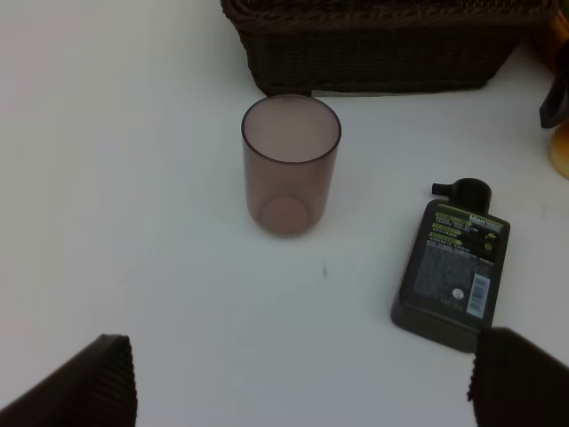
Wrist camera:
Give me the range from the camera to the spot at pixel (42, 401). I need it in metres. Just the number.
0.090
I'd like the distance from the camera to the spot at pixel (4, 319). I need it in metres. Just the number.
0.386
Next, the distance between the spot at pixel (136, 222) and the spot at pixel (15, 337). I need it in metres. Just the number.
0.119
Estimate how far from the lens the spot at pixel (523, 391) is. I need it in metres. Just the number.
0.100
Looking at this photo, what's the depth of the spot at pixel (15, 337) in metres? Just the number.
0.379
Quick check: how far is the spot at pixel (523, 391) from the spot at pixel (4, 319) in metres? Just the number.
0.379
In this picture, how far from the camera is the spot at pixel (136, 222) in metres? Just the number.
0.438
